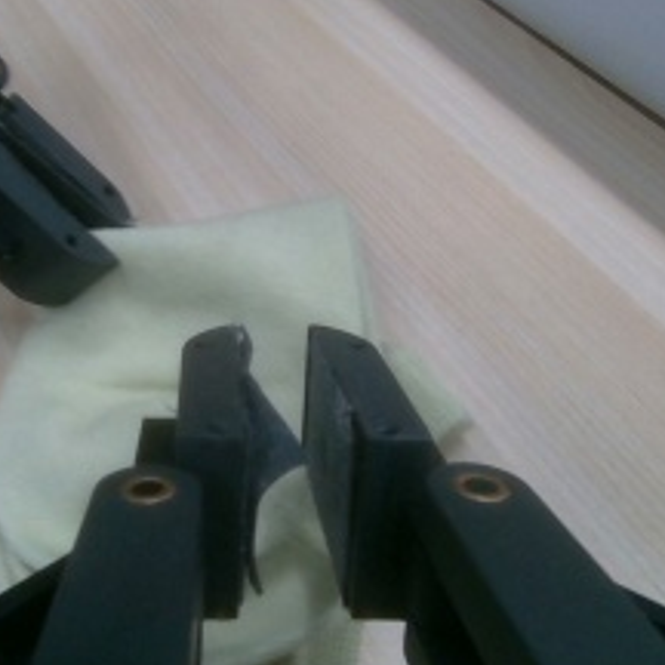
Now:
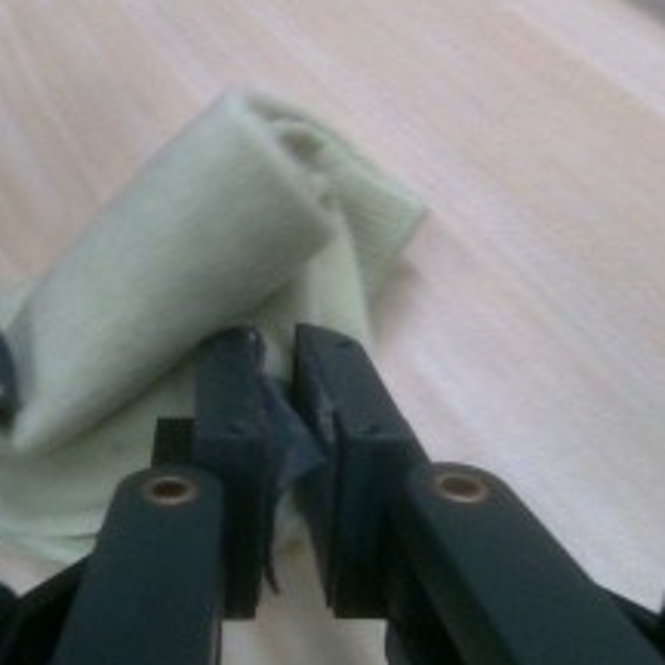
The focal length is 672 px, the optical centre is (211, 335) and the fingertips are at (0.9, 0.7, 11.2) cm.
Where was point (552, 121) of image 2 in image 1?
[502, 259]
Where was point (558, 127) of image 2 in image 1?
[507, 265]
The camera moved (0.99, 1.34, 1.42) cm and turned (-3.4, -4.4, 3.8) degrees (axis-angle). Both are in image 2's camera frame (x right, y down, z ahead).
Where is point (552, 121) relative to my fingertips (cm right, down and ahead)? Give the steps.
Same point in image 1: (502, 259)
Lens distortion: small
Without the rotation = (502, 259) rotated by (3.4, 4.4, -3.8) degrees = (561, 193)
Shift in y = 193 − 121 = 72 px
Pixels from centre = 193 − 335 = -142 px
Depth = (focal length × move down − pixels from centre × move ahead) / shift = (672 × 1.34 − (-142) × 1.42) / 72 = (900.48 − (-201.64)) / 72 = 1102.12 / 72 = 15.3 cm
Right of the camera = (x − centre x) × depth / focal length = (552 − 211) × 15.3 / 672 = 7.8 cm
Down from the camera = (y − centre y) × depth / focal length = (121 − 335) × 15.3 / 672 = -4.9 cm
Offset = (right, down, depth) − fingertips = (7.8, -4.9, 15.3) − (0.9, 0.7, 11.2) = (6.9, -5.6, 4.1) cm
Would the fingertips close on that exact spot? no
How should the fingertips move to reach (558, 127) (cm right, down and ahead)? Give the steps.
Same point in image 1: (507, 265)
Lens distortion: small
Without the rotation = (507, 265) rotated by (3.4, 4.4, -3.8) degrees = (567, 199)
Shift in y = 199 − 127 = 72 px
Pixels from centre = 199 − 335 = -136 px
Depth = (focal length × move down − pixels from centre × move ahead) / shift = (672 × 1.34 − (-136) × 1.42) / 72 = (900.48 − (-193.12)) / 72 = 1093.6 / 72 = 15.2 cm
Right of the camera = (x − centre x) × depth / focal length = (558 − 211) × 15.2 / 672 = 7.8 cm
Down from the camera = (y − centre y) × depth / focal length = (127 − 335) × 15.2 / 672 = -4.7 cm
Offset = (right, down, depth) − fingertips = (7.8, -4.7, 15.2) − (0.9, 0.7, 11.2) = (6.9, -5.4, 4.0) cm
Would the fingertips close on that exact spot? no
